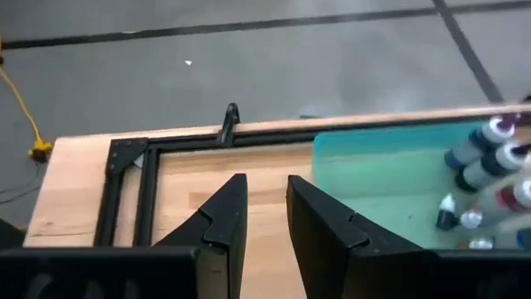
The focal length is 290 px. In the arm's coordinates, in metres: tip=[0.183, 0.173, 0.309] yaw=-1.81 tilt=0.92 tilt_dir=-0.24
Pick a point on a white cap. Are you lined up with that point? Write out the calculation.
White cap: at (471, 218)
Spot straight below the gripper: (252, 285)
Offset right in the picture ≈ 0.274 m
Offset up in the picture ≈ 0.069 m
Picture right, in the arm's axes = (cos(yaw), sin(yaw)) = (cos(-1.81), sin(-1.81)) = (-0.237, -0.972)
Picture up, in the arm's axes = (-sin(yaw), cos(yaw)) = (0.972, -0.237)
Move = offset right × picture right + offset up × picture up = 0.274 × (-0.237, -0.972) + 0.069 × (0.972, -0.237) = (0.002, -0.283) m
Target = tip + move = (0.183, 0.173) + (0.002, -0.283) = (0.185, -0.110) m
Length of the move = √(0.002² + (-0.283)²) = 0.283 m
Lined up (within 0.02 m)? 0.283 ≥ 0.02, so no
